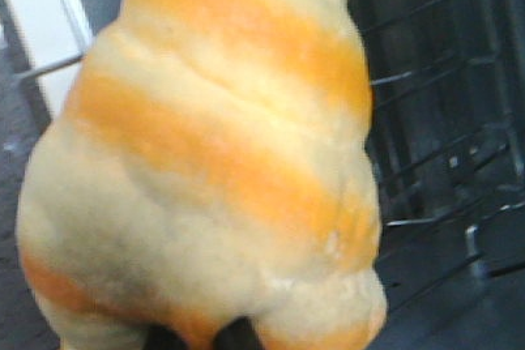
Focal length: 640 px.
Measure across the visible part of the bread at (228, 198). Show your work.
Actual size ≈ 6.5 cm
Edges: (18, 213), (374, 188)
Size in the image = √((374 - 18)² + (213 - 188)²) = 357 px
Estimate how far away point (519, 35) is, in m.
0.347
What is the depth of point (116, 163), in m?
0.107
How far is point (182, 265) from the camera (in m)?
0.102
